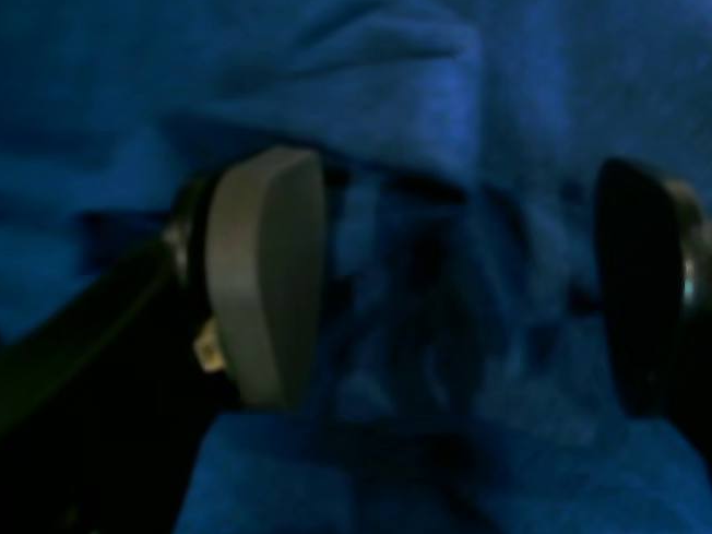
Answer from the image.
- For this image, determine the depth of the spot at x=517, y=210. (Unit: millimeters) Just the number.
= 156
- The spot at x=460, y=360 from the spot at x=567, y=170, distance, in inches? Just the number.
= 2.4
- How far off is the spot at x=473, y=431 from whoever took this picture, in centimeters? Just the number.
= 16.6
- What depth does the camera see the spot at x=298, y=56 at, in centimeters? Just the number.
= 18.3
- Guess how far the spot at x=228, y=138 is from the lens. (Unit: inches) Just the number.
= 7.7
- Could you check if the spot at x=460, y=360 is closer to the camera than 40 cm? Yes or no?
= Yes
